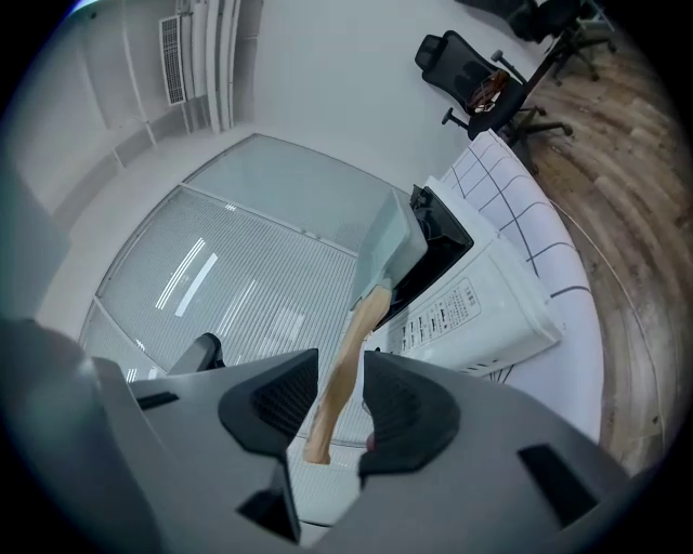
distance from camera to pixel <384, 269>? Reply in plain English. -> Measured from the camera, pixel <384, 269> is 0.183 metres away.
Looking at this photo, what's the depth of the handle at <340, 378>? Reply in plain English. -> The camera's distance to the handle at <340, 378> comes out to 0.120 metres.
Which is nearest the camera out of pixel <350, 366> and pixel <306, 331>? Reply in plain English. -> Between pixel <350, 366> and pixel <306, 331>, the one closer to the camera is pixel <350, 366>.
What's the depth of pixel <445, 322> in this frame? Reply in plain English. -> The distance from the camera to pixel <445, 322> is 0.134 metres.
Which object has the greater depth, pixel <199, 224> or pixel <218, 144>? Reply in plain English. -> Of the pair pixel <199, 224> and pixel <218, 144>, the one farther out is pixel <218, 144>.
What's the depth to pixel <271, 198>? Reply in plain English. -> In camera coordinates, pixel <271, 198> has a depth of 1.084 metres.
